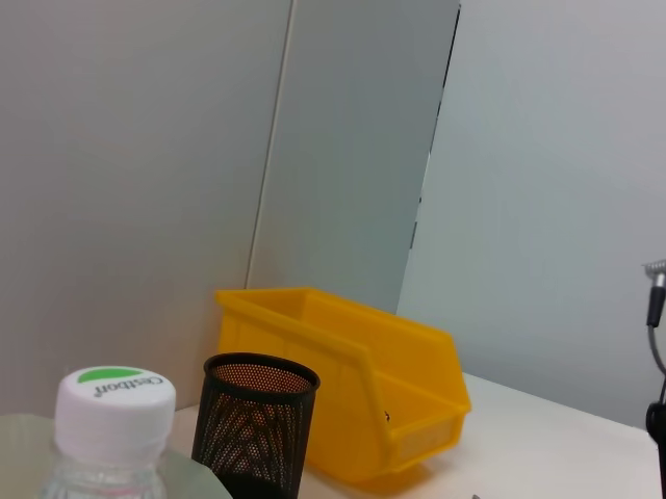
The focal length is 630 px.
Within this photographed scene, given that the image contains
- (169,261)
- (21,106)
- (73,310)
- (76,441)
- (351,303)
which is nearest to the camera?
(76,441)

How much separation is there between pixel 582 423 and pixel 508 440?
0.155 metres

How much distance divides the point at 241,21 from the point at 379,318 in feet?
1.027

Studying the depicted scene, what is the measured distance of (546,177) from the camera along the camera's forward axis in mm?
927

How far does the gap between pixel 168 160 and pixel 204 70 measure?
0.086 m

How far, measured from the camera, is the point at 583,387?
0.929 metres

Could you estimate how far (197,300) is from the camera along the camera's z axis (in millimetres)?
605

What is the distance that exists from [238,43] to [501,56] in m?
0.502

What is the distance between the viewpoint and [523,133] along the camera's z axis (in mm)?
933

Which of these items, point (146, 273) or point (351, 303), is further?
point (351, 303)

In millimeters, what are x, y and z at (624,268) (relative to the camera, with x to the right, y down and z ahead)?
(425, 24, 908)

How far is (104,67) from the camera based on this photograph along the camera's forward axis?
1.531 ft

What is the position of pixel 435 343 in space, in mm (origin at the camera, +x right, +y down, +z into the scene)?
(104, 88, 602)

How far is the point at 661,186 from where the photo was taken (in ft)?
2.930

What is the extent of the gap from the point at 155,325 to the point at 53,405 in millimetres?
107

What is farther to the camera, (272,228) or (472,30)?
(472,30)

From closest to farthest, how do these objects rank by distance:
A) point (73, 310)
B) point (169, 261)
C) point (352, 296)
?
point (73, 310) < point (169, 261) < point (352, 296)

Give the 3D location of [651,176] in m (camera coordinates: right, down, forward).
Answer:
(0.456, -0.106, 0.894)

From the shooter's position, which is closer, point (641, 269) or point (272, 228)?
point (272, 228)

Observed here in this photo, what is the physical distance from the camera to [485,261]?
3.148 ft

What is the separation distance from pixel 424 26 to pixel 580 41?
229 millimetres

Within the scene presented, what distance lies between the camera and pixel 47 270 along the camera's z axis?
1.521ft

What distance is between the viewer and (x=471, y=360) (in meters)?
0.970
